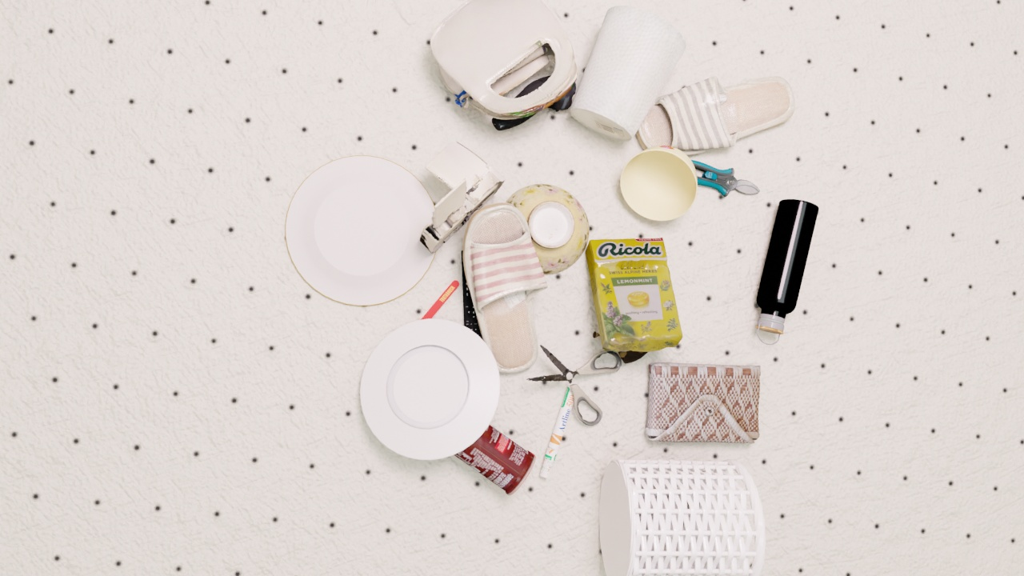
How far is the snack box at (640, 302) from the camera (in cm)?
111.1
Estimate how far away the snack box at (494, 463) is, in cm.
109.6
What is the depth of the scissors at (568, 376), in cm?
112.9
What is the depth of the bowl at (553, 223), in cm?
112.3
